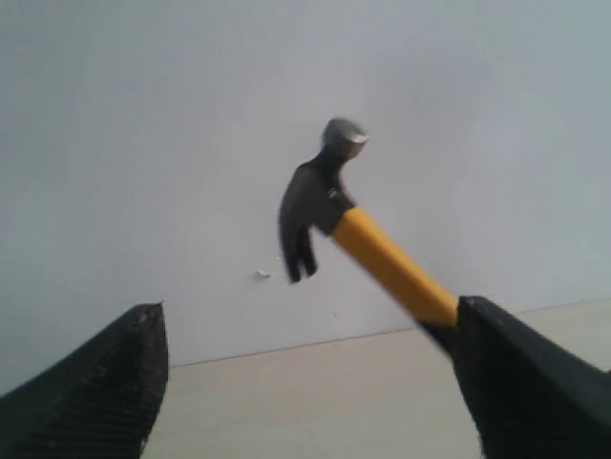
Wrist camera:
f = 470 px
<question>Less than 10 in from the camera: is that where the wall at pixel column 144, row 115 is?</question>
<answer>no</answer>
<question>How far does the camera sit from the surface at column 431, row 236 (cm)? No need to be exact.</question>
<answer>58 cm</answer>
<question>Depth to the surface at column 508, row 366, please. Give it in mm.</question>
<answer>92 mm</answer>
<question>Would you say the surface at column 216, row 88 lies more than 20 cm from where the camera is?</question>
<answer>yes</answer>
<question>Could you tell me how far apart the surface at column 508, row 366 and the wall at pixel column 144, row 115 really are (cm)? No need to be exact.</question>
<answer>44 cm</answer>
